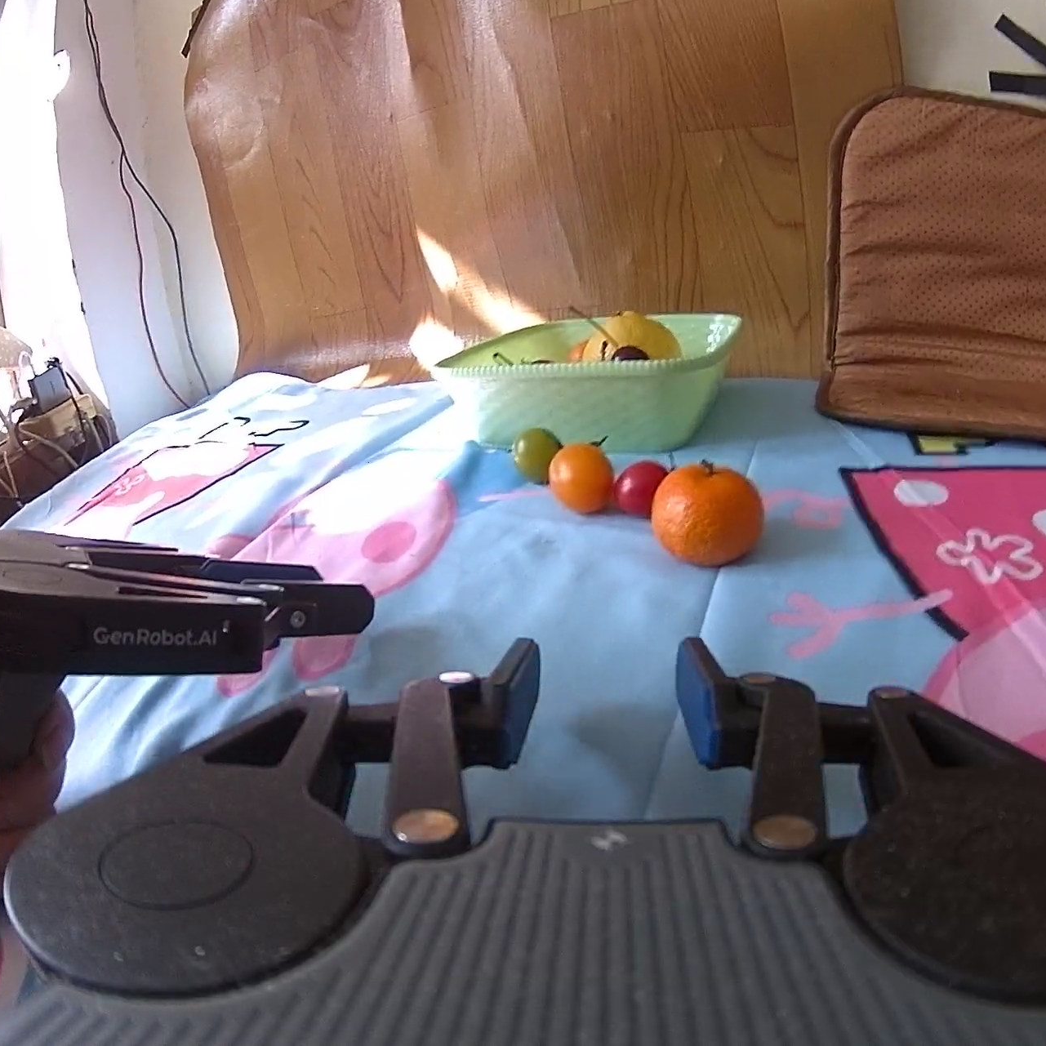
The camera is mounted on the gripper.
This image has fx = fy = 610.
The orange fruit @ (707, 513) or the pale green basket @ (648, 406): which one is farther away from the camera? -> the pale green basket
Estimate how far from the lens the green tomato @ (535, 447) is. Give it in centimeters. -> roughly 30.5 cm
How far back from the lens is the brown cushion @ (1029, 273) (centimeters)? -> roughly 36.2 cm
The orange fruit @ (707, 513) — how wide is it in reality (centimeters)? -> roughly 4.3 cm
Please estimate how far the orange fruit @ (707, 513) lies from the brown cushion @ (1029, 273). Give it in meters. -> roughly 0.376 m
